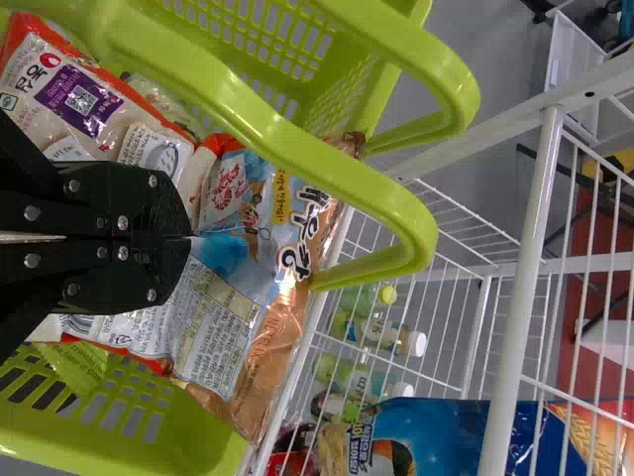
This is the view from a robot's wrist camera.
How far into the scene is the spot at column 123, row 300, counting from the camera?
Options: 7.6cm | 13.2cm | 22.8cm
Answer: 13.2cm
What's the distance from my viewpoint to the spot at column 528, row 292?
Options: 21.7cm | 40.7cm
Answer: 21.7cm
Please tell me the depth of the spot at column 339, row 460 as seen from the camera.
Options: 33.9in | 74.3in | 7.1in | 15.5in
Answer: 15.5in
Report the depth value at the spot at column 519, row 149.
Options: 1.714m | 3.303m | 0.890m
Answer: 1.714m
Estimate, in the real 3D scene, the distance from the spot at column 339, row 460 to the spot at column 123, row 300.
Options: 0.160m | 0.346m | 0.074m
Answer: 0.346m
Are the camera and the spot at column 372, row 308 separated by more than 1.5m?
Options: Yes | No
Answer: No
